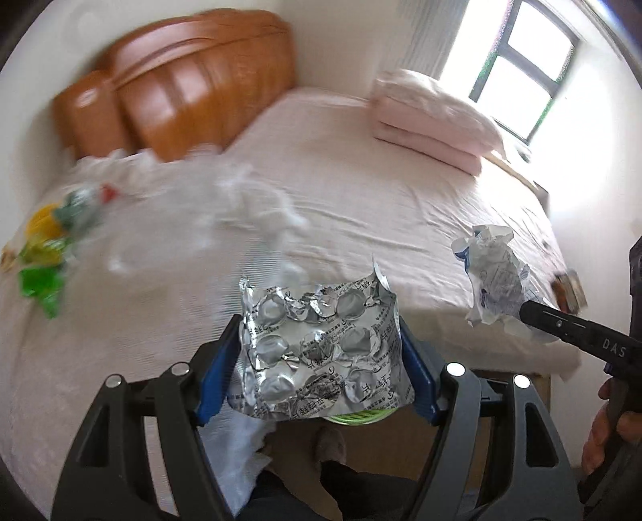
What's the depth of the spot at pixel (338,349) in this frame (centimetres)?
11.0 centimetres.
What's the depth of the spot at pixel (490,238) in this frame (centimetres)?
16.3 centimetres.
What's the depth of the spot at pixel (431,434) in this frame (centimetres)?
83.9 centimetres.
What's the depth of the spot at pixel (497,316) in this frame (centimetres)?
15.1 centimetres.
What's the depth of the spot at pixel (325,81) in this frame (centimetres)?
137.0 centimetres.
